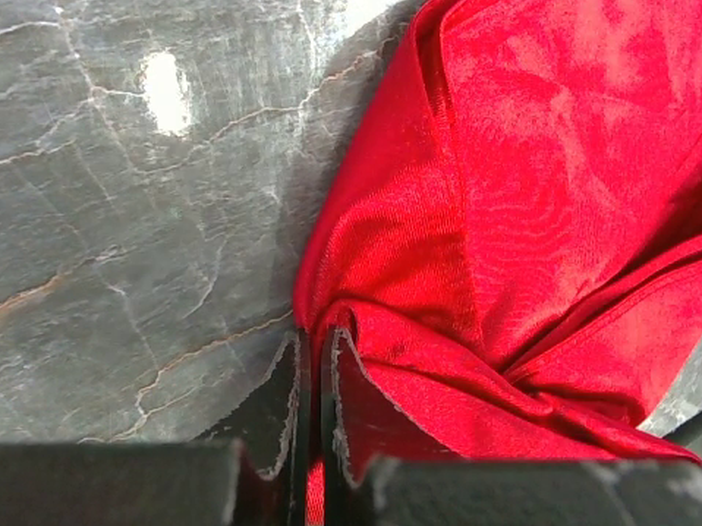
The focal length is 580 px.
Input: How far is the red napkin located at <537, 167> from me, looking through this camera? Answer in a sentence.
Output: Relative to the camera, the red napkin located at <537, 167> sits at a depth of 0.180 meters.
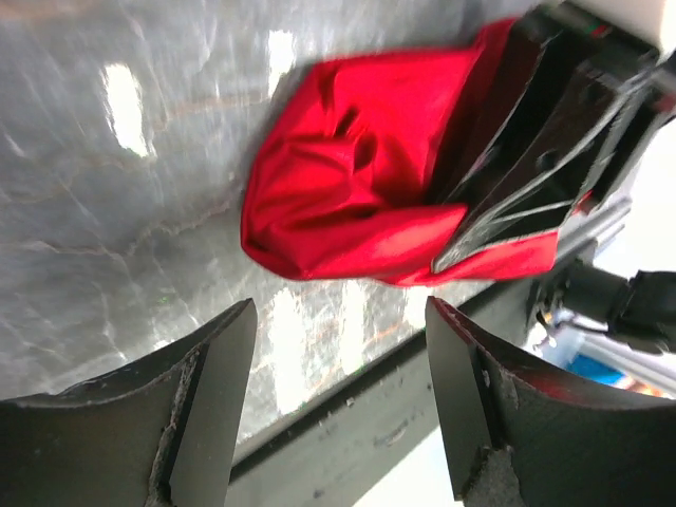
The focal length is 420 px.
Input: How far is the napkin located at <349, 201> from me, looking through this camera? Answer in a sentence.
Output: Relative to the camera, the napkin located at <349, 201> sits at a depth of 0.167 meters.
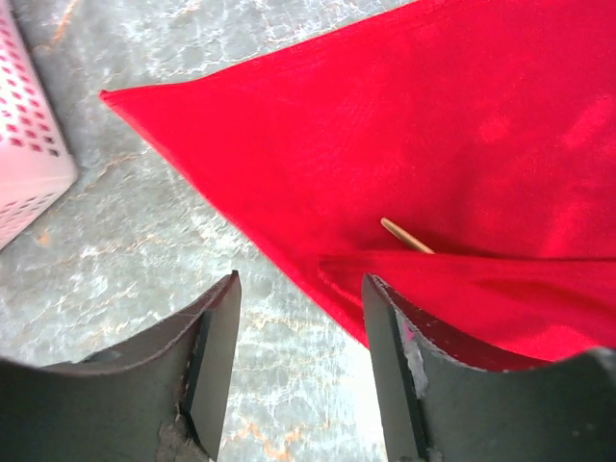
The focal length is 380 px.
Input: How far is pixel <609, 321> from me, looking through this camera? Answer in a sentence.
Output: Relative to the camera, pixel <609, 321> sits at a depth of 0.157 meters.
